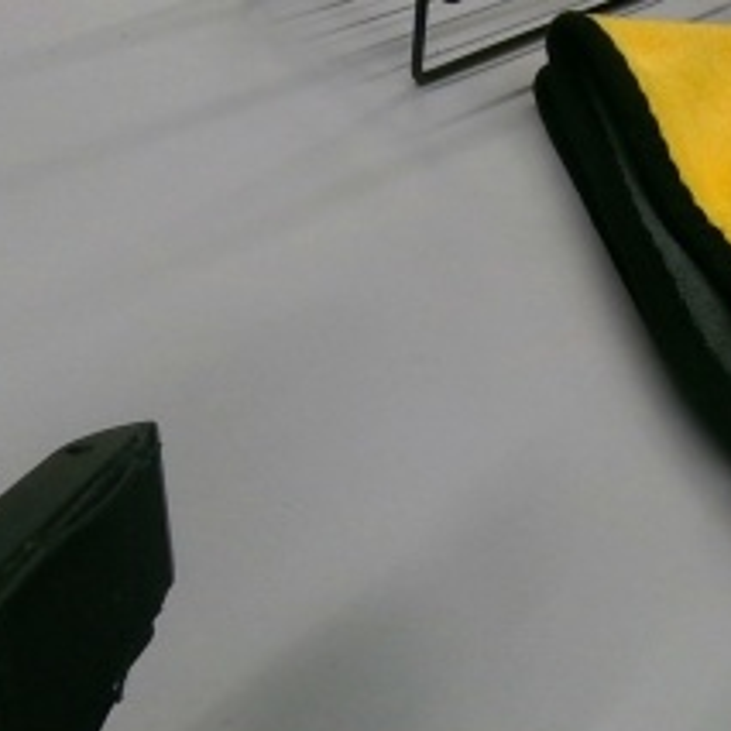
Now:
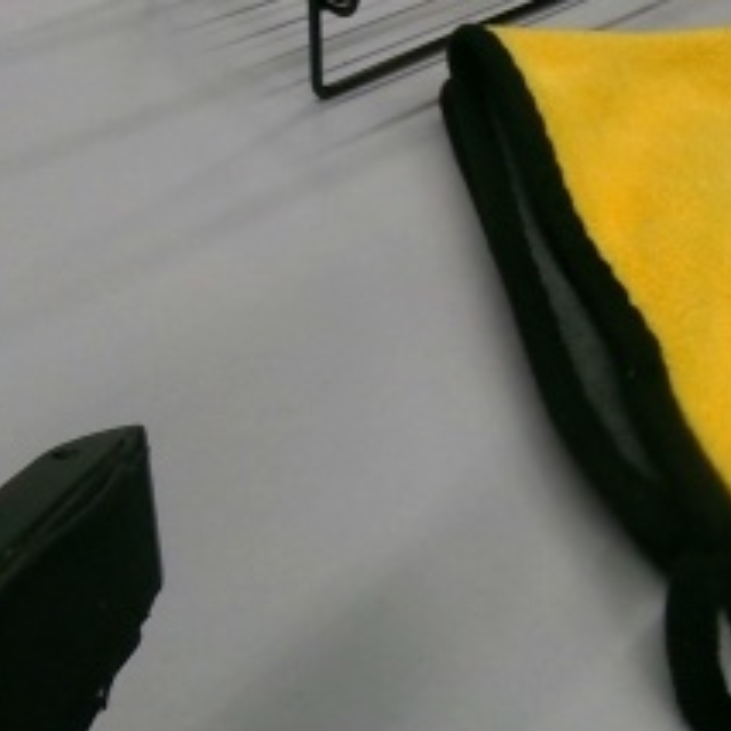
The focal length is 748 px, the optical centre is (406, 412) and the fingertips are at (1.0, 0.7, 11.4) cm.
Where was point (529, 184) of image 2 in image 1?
[634, 158]
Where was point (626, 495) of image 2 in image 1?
out of view
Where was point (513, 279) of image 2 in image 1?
[620, 247]
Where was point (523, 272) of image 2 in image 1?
[636, 237]
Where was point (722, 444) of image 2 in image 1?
out of view
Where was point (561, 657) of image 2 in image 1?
[690, 590]
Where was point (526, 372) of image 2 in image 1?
[638, 331]
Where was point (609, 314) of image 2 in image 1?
[725, 271]
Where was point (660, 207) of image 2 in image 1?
out of view
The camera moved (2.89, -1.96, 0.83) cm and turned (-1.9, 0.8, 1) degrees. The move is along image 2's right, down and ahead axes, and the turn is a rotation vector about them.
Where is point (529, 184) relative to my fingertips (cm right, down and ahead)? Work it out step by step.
In image 1: (634, 158)
Lens distortion: small
With the camera's turn undone = (634, 158) rotated by (1.9, -0.8, -1) degrees = (621, 127)
Shift in x = 621 − 529 = 92 px
Pixels from centre = 621 − 406 = 215 px
Depth = (focal length × move right − pixels from centre × move ahead) ÷ shift = (748 × 2.89 − 215 × 0.83) ÷ 92 = (2161.72 − 178.45) ÷ 92 = 1983.27 ÷ 92 = 21.6 cm
Right of the camera = (x − centre x) × depth ÷ focal length = (529 − 406) × 21.6 ÷ 748 = 3.6 cm
Down from the camera = (y − centre y) × depth ÷ focal length = (184 − 412) × 21.6 ÷ 748 = -6.6 cm
Offset = (right, down, depth) − fingertips = (3.6, -6.6, 21.6) − (1.0, 0.7, 11.4) = (2.6, -7.3, 10.2) cm
If I closed now, would that point be between the fingertips? no
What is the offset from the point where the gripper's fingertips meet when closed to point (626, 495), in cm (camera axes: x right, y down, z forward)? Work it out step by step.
In image 1: out of view, so can't triangulate
Estimated depth ≈ 16.7 cm
Right of the camera = (x − centre x) × depth ÷ focal length = (626 − 406) × 16.7 ÷ 748 = 4.9 cm
Down from the camera = (y − centre y) × depth ÷ focal length = (495 − 412) × 16.7 ÷ 748 = 1.9 cm
Offset = (right, down, depth) − fingertips = (4.9, 1.9, 16.7) − (1.0, 0.7, 11.4) = (3.9, 1.2, 5.3) cm
If I closed now, would that point be between the fingertips? no
